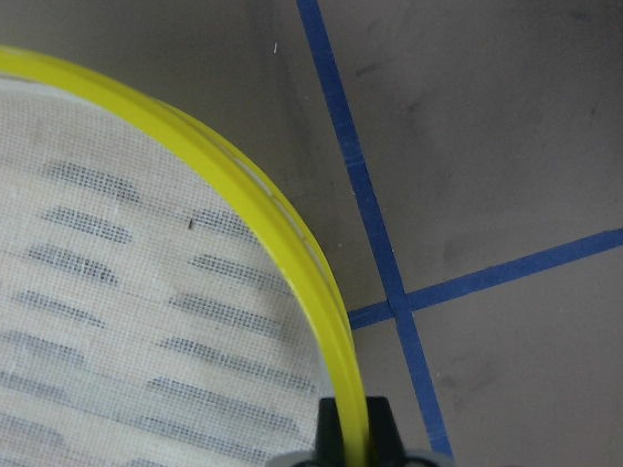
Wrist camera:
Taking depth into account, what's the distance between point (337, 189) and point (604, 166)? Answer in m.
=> 0.139m
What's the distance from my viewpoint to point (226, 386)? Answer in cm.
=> 18.1cm
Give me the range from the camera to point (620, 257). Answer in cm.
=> 26.5cm
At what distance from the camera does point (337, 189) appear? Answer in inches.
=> 10.2in
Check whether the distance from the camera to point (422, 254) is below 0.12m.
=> nope
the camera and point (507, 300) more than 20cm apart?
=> yep
